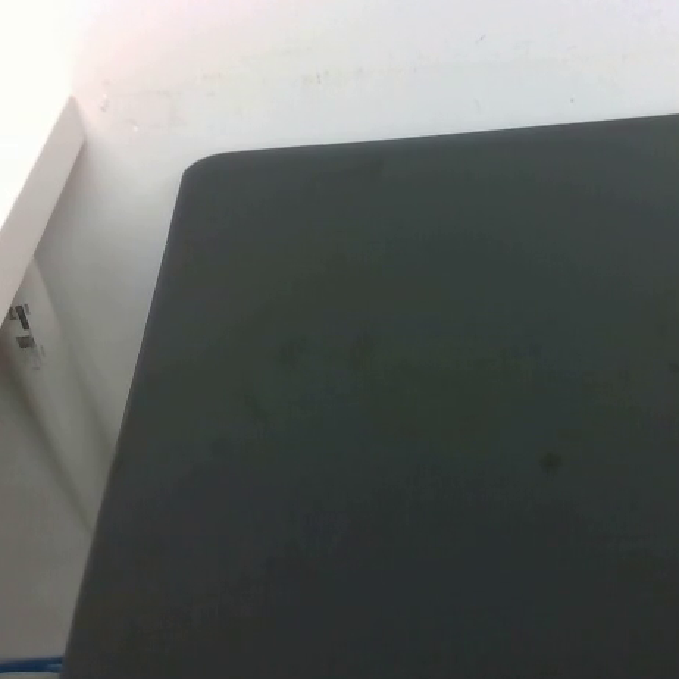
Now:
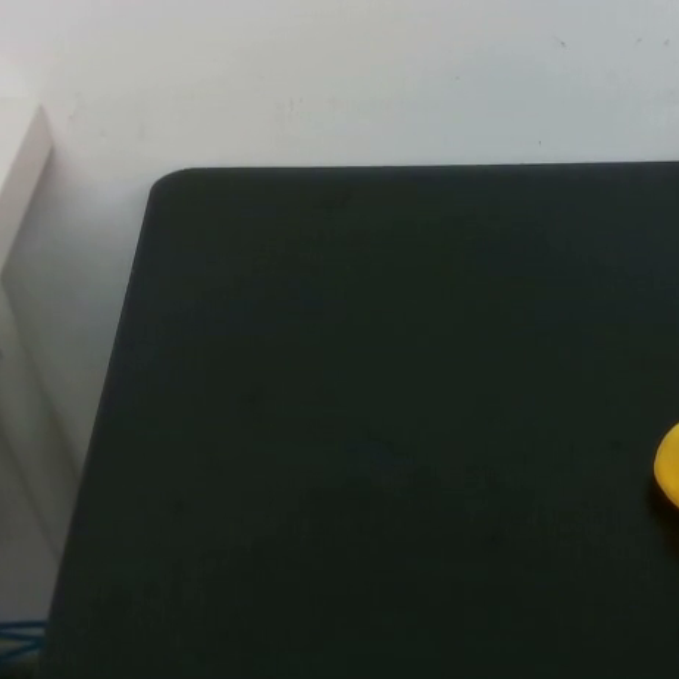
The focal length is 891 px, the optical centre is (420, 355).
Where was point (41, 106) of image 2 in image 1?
[73, 97]
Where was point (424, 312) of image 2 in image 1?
[463, 259]
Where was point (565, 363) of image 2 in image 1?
[614, 295]
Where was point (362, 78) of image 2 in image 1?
[386, 44]
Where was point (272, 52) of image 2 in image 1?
[296, 22]
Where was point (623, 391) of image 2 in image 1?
[678, 316]
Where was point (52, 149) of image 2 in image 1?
[85, 141]
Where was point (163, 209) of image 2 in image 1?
[193, 193]
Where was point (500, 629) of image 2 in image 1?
[566, 542]
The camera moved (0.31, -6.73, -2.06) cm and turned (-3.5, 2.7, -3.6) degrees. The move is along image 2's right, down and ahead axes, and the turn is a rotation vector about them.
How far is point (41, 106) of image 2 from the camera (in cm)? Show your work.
Same point in image 1: (73, 97)
Lens distortion: small
Corrected for the turn = (73, 97) rotated by (3.5, -2.7, 3.6) degrees = (35, 7)
Disparity in y = 7 − 106 = -99 px
Pixels from centre = 7 − 355 = -348 px
Depth = (focal length × move down − pixels from centre × move ahead) ÷ disparity = (891 × (-6.73) − (-348) × (-2.06)) ÷ (-99) = (-5996.43 − 716.88) ÷ (-99) = -6713.31 ÷ (-99) = 67.8 cm
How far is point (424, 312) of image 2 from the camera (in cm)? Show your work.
Same point in image 1: (463, 259)
Lens distortion: small
Corrected for the turn = (463, 259) rotated by (3.5, -2.7, 3.6) degrees = (429, 205)
Disparity in y = 205 − 312 = -107 px
Pixels from centre = 205 − 355 = -150 px
Depth = (focal length × move down − pixels from centre × move ahead) ÷ disparity = (891 × (-6.73) − (-150) × (-2.06)) ÷ (-107) = (-5996.43 − 309) ÷ (-107) = -6305.43 ÷ (-107) = 58.9 cm
